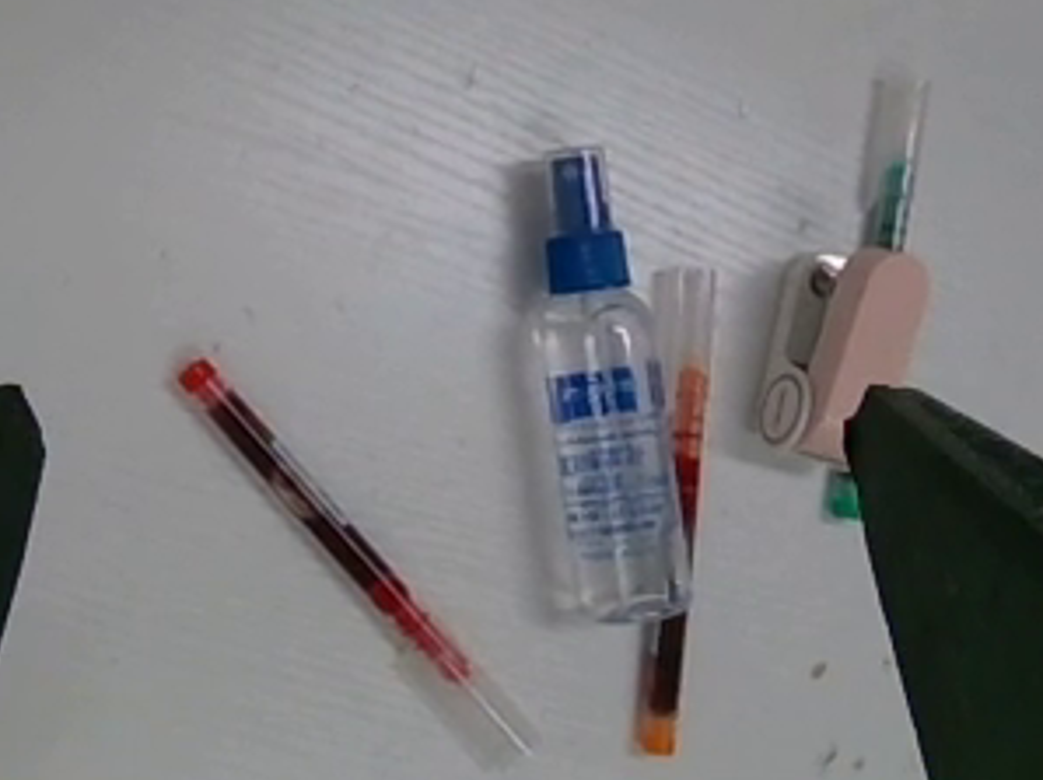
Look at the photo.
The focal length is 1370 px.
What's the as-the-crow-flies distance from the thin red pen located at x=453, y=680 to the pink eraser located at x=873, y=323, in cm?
About 15.4 cm
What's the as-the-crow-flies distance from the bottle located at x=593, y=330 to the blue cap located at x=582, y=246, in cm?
About 2.3 cm
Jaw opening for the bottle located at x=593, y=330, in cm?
About 3.1 cm
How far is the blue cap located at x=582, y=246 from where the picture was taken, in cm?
About 37.5 cm
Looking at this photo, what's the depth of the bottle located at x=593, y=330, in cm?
About 37.4 cm
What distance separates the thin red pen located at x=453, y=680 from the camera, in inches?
About 14.7 in
